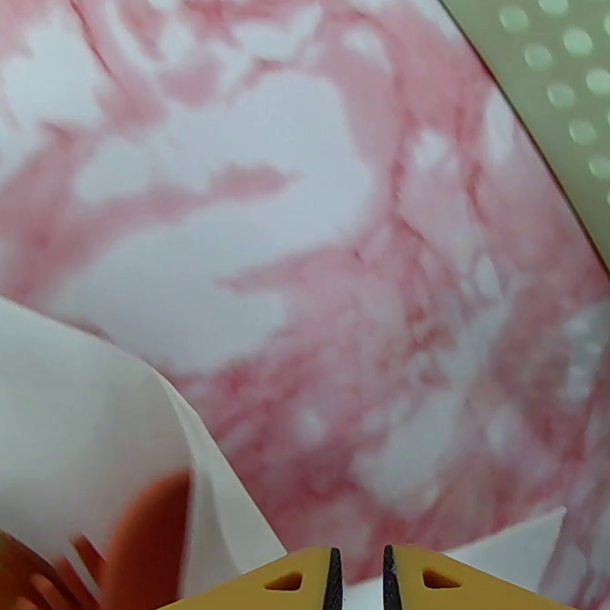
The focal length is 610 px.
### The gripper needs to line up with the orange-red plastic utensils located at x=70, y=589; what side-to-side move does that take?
4.9 cm to the left

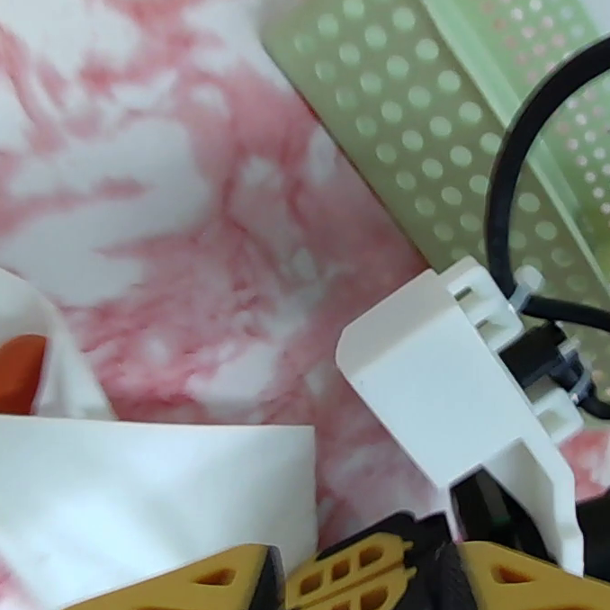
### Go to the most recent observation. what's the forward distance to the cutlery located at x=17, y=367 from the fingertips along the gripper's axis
5.8 cm

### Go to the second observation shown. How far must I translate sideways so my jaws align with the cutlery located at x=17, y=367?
8.6 cm to the left

